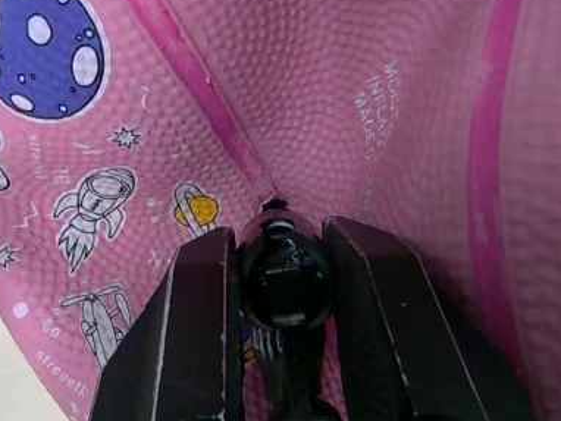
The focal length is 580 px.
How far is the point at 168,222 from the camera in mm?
108

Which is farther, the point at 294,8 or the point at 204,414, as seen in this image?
the point at 294,8

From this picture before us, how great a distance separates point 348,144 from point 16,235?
63 millimetres

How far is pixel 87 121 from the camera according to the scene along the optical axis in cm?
9.1

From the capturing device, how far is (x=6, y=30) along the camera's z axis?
8.5 centimetres

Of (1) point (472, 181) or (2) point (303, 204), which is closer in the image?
(1) point (472, 181)

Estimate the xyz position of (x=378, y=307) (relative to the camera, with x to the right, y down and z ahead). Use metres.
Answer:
(0.012, 0.012, 0.071)

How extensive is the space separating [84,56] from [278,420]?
0.065 m

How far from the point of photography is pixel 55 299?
0.352 ft

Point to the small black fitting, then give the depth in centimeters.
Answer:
(285, 277), 9.4 centimeters

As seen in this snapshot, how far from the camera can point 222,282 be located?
0.077 m

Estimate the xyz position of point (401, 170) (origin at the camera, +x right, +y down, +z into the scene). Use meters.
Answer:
(0.019, -0.006, 0.094)

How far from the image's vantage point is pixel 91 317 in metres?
0.108

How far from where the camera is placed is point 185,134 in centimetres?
9.8

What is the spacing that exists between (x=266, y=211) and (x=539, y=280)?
2.05 inches

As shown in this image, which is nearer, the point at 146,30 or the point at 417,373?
the point at 417,373

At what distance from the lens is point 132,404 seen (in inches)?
2.47
